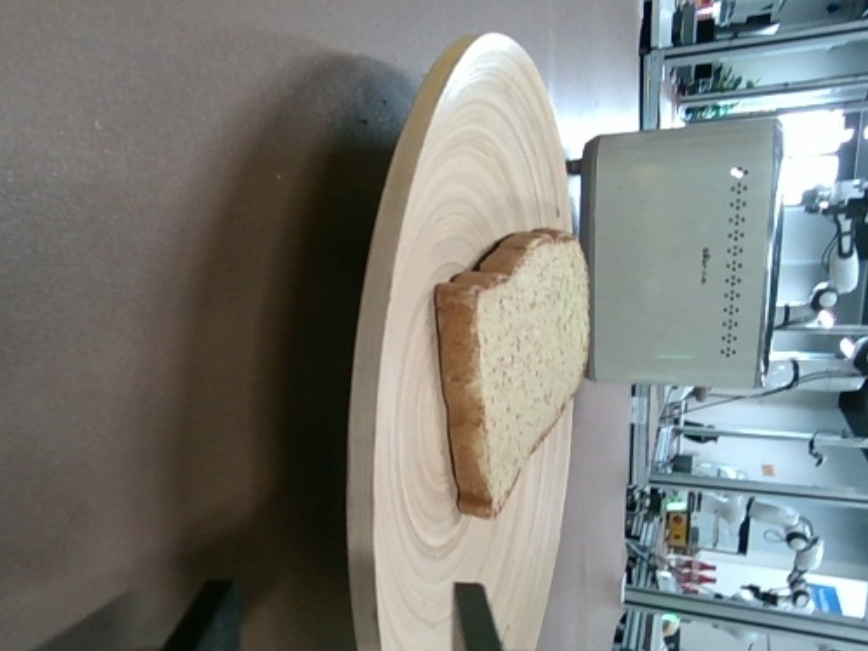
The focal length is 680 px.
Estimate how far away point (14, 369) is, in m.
0.126
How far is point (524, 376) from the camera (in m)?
0.341
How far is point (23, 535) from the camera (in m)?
0.129
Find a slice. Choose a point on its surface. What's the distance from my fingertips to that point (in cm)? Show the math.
Where the fingertips would meet: at (344, 642), depth ≈ 16.4 cm
Slice: at (510, 317), depth ≈ 31.7 cm
Ahead = object depth - fingertip depth = 31.7 - 16.4 = 15.3 cm
Right of the fingertips ≈ 6.9 cm
Down from the fingertips ≈ -9.5 cm
Straight-line distance = √(ahead² + right² + down²) = √(15.3² + 6.9² + (-9.5)²) = 19.3 cm
